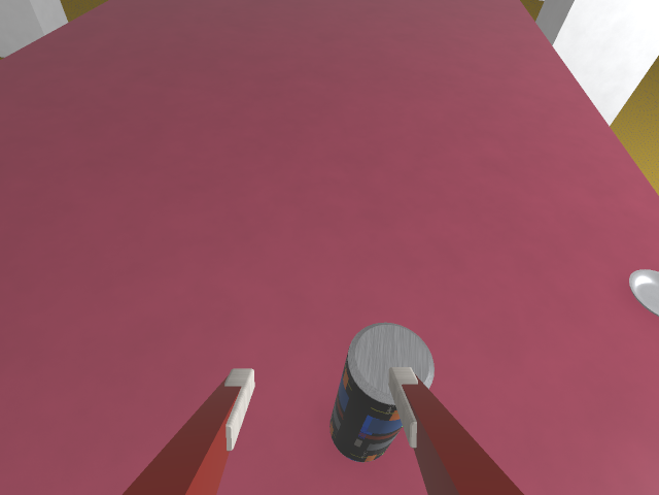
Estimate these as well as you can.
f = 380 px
Is my end effector aligned on the can inside 2.9 centimetres?
No.
How far do I shift left or right to line up with the surface at (298, 471) (centimetres)? Say it as you would aloud.
Two centimetres left.
How much must you move, and which ways, to put your fingers on the surface at (252, 195) (centimetres)? Say it as you would aloud.
Nine centimetres left, seven centimetres up, thirty-eight centimetres forward.
